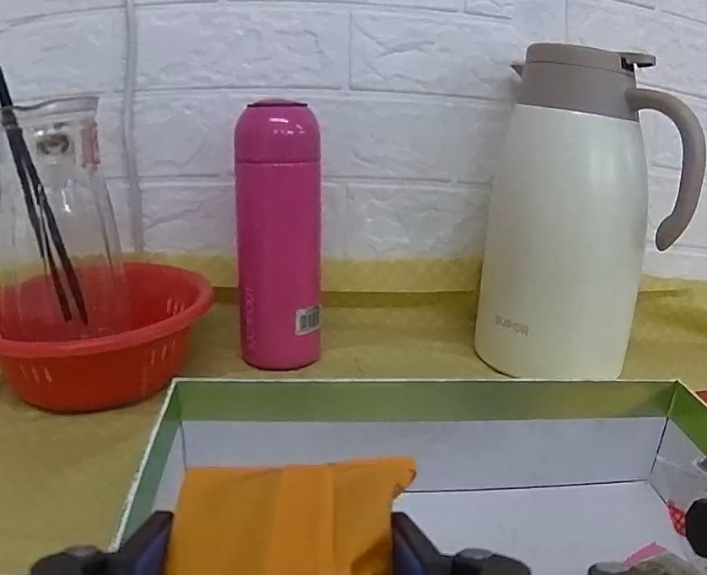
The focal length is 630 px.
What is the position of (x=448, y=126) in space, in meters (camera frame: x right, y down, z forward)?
(0.082, -0.138, 0.522)

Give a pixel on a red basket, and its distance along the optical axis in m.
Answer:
(90,344), 0.351 m

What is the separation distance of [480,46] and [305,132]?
7.32 inches

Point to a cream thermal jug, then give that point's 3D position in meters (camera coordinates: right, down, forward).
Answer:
[570, 226], at (0.157, -0.047, 0.436)

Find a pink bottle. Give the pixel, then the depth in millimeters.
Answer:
(280, 234), 449 millimeters

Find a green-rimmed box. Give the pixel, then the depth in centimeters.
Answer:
(419, 390), 30.5 centimeters

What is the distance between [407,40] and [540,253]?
206 millimetres

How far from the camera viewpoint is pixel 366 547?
119 millimetres

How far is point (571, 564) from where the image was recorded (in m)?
0.275

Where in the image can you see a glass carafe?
(56,201)

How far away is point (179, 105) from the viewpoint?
0.495m

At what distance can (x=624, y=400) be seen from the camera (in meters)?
0.319

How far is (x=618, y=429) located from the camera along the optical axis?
0.325 meters

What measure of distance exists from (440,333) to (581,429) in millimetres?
226

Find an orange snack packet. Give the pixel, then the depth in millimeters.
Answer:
(288, 572), 111 millimeters

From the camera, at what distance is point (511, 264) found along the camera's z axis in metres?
0.467

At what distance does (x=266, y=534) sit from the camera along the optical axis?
0.396ft

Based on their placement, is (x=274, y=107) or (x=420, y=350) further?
(x=420, y=350)

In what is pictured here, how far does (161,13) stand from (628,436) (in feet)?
1.512

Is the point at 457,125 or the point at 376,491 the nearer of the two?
the point at 376,491

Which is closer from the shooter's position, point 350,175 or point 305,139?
point 305,139

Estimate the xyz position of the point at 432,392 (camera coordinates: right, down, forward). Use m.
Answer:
(0.039, 0.051, 0.306)

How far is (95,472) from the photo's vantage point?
325 millimetres
